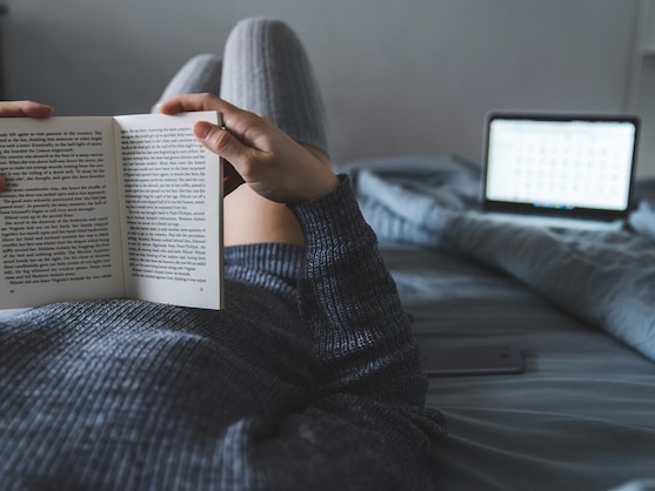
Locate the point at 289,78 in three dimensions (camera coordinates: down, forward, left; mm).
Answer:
(-255, 1009, 57)

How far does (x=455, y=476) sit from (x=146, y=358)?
308 millimetres

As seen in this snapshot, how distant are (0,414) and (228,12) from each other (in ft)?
6.06

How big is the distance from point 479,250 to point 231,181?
0.69m

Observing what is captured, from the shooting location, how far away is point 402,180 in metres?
1.72

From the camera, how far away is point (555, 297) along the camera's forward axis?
3.36ft

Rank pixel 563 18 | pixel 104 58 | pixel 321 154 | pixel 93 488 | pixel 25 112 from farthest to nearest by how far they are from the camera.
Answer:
pixel 563 18 > pixel 104 58 > pixel 321 154 > pixel 25 112 > pixel 93 488

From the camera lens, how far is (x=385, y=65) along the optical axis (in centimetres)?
227

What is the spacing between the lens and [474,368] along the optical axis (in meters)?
0.84

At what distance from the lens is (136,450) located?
1.42ft

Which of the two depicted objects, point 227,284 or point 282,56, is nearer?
point 227,284

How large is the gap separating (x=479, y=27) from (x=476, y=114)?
0.30 m

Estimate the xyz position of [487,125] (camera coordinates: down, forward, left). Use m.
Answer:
(-0.29, 1.58, -0.38)

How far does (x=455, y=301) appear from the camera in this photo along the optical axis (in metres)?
1.07

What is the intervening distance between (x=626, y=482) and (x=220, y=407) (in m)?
0.38

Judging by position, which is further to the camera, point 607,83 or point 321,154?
point 607,83

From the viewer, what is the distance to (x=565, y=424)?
0.68 meters

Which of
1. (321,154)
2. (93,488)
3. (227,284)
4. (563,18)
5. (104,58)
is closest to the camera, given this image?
(93,488)

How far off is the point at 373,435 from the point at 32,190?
35 centimetres

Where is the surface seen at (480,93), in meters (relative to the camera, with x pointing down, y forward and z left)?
(-0.55, 2.39, -0.55)

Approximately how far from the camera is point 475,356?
87 centimetres

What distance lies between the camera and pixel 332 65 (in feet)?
7.31

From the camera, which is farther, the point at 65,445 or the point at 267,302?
the point at 267,302
